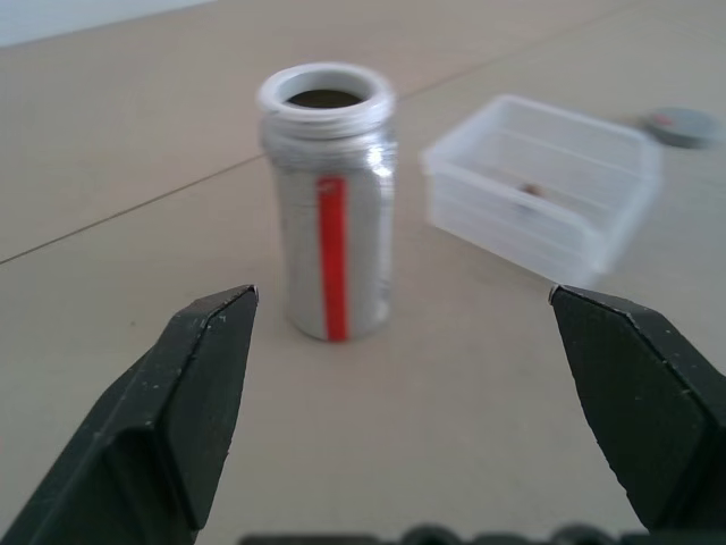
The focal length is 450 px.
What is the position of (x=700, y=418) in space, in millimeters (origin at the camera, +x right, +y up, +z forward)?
(46, -20, 61)

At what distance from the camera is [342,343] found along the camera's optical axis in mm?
209

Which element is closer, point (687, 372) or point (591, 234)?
point (687, 372)

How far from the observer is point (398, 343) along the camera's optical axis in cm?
20.9

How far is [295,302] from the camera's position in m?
0.205

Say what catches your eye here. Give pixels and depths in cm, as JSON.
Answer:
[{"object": "lid", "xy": [681, 124], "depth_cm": 35.6}]

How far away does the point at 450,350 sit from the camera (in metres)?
0.206

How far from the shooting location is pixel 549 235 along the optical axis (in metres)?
0.221

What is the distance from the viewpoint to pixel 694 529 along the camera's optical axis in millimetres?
61

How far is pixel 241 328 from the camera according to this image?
3.48 inches

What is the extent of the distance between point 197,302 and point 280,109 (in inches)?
3.33

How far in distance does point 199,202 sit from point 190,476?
0.825 feet

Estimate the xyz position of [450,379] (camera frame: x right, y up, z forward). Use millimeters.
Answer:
(37, -46, 194)

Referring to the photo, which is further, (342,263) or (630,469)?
(342,263)

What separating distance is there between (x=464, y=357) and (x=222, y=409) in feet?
0.479

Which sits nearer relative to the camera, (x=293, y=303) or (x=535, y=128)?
(x=293, y=303)

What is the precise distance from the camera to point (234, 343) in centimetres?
8.3
